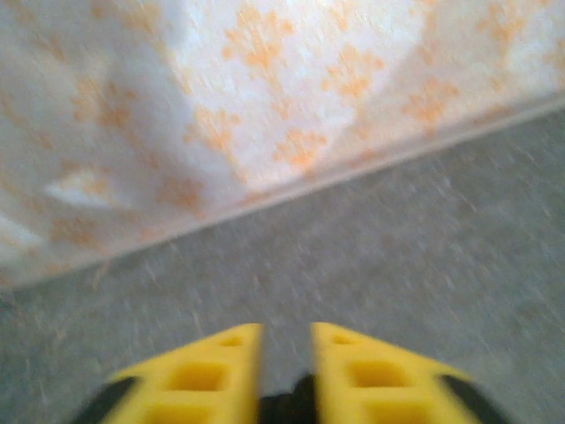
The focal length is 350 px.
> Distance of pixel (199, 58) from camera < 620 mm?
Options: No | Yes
Yes
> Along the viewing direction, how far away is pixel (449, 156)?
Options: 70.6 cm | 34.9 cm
34.9 cm
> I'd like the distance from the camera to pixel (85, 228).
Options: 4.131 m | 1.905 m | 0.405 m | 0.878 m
0.405 m
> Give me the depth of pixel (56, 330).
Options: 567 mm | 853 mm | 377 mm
377 mm
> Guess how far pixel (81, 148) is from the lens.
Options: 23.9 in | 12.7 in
12.7 in
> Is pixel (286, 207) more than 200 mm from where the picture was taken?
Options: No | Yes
Yes
